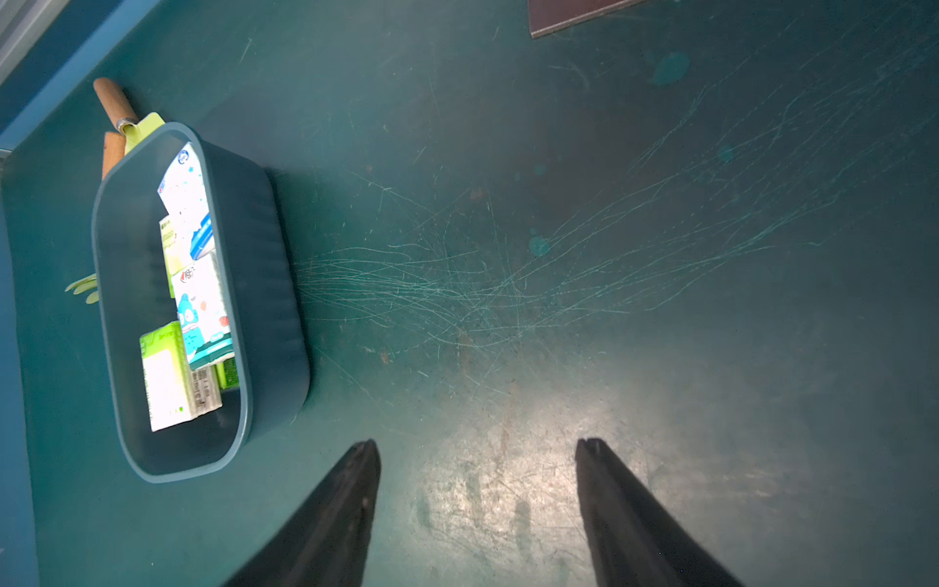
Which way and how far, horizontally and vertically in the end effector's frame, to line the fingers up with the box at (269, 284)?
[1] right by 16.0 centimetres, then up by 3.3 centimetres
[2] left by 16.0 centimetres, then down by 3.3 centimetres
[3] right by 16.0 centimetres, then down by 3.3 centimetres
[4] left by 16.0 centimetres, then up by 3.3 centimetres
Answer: 2
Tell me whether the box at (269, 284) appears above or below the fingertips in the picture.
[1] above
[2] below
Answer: 1
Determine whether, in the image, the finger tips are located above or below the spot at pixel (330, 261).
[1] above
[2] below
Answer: 2
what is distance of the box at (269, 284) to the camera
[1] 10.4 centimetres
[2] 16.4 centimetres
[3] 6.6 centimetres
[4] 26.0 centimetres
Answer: 4
